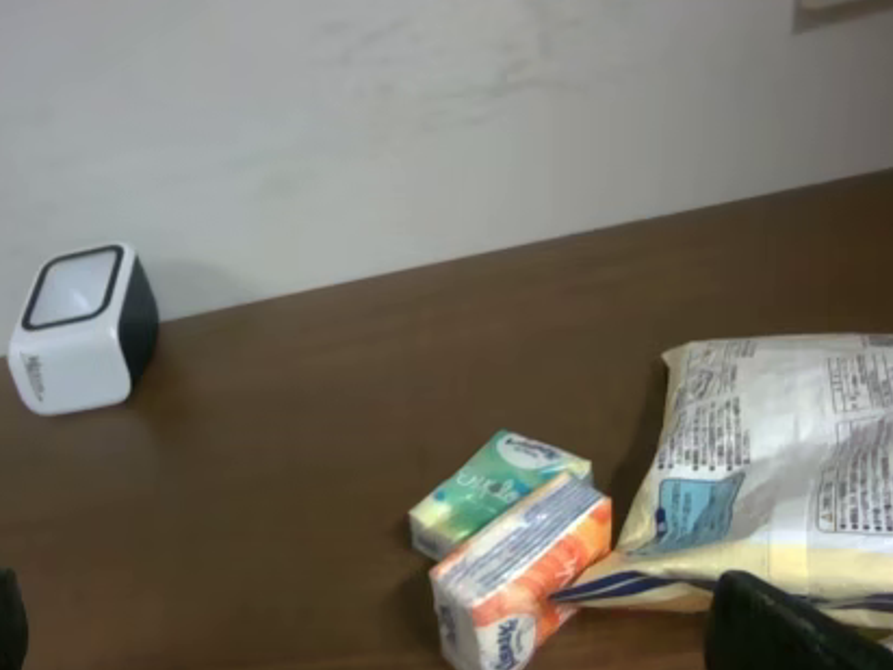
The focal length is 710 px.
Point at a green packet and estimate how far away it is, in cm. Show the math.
Location: (514, 465)
Endpoints: (410, 526), (558, 449)
Size in the image = √((558 - 410)² + (526 - 449)²) = 167 px
Physical size ≈ 7.9 cm
Distance = focal length × physical size / size in the image = 710 × 7.9 / 167 = 33.6 cm
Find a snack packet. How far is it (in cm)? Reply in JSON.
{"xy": [813, 488], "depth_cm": 22.5}
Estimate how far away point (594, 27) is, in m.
0.529
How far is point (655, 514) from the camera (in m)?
0.280
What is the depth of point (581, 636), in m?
0.275
